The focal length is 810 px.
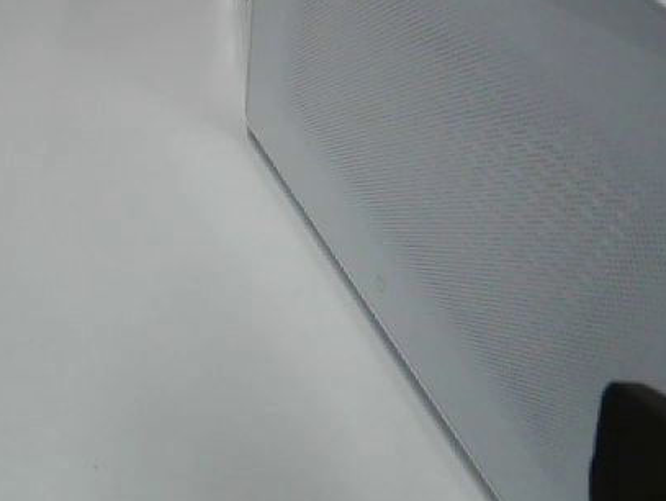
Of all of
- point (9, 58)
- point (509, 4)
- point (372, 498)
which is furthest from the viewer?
point (9, 58)

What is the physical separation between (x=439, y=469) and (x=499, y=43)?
0.179 m

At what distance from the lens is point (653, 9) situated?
0.191 metres

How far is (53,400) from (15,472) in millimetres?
34

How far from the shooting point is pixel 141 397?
347 millimetres

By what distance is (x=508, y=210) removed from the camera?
0.874 feet

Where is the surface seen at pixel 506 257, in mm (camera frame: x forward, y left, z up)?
(275, -58, -2)

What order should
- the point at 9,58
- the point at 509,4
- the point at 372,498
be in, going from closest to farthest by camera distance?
the point at 509,4 → the point at 372,498 → the point at 9,58

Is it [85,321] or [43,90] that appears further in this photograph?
[43,90]

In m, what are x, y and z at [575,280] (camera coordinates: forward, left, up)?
(0.248, -0.072, -0.009)

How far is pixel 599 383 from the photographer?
0.827ft

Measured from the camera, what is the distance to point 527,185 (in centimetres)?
25.4

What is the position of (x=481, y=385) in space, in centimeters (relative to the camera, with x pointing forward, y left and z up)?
(31.9, -5.7, -5.2)

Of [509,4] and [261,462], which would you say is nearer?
[509,4]

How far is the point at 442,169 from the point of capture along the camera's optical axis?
0.294 m

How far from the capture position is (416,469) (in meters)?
0.339

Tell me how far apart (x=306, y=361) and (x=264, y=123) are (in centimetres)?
14.1

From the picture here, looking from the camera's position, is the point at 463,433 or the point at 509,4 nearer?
the point at 509,4

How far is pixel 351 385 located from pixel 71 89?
0.255 meters

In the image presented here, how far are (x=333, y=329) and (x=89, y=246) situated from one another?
130 millimetres

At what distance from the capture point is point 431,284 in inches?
12.93

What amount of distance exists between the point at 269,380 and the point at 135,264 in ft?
0.306

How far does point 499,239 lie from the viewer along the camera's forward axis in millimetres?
276
